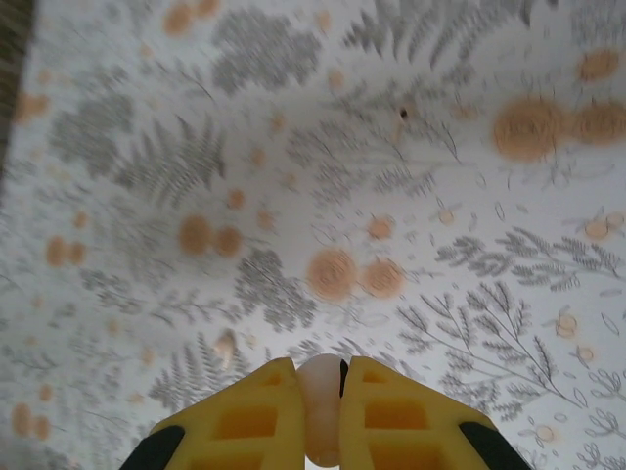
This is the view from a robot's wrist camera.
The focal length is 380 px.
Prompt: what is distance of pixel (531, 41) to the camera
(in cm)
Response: 26.0 cm

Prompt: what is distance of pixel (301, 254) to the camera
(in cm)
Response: 31.7 cm

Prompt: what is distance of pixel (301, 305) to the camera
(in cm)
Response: 31.2 cm

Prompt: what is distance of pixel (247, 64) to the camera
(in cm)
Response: 36.2 cm

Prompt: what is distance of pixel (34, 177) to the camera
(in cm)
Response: 49.2 cm

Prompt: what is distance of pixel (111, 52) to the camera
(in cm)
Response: 45.2 cm

